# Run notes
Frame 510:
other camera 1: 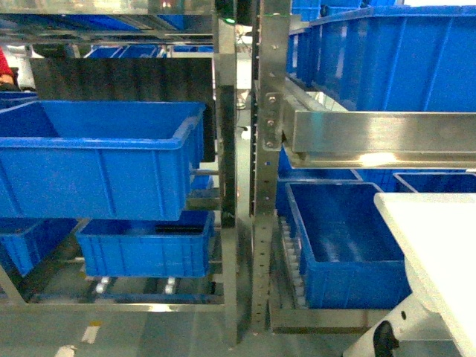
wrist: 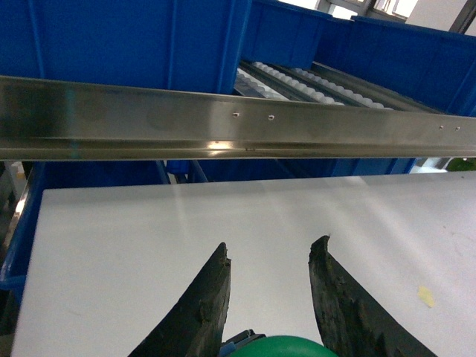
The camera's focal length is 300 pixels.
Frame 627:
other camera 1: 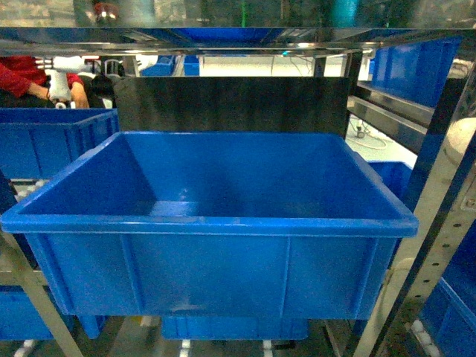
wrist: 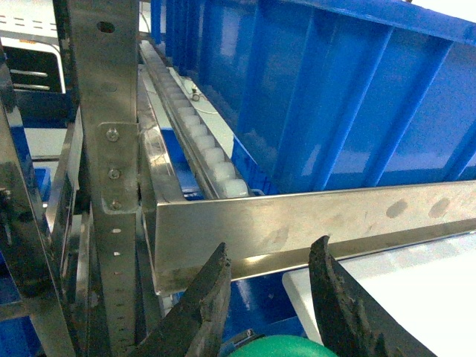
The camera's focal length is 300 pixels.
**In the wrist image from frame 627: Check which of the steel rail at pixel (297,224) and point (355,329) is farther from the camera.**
steel rail at pixel (297,224)

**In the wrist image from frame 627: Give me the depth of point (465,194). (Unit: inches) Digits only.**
13.7

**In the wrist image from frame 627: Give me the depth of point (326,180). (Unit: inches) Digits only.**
10.0

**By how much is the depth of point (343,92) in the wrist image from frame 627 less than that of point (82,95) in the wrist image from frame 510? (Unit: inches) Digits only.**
4.6

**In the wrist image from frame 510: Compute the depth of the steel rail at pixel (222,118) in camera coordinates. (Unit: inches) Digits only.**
16.2

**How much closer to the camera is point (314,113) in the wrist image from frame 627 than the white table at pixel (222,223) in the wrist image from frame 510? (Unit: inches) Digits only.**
9.4

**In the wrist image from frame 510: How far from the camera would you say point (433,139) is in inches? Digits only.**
24.7

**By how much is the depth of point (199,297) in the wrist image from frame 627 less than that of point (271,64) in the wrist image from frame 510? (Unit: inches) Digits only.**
34.2

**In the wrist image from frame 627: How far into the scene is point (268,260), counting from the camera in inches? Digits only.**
11.1

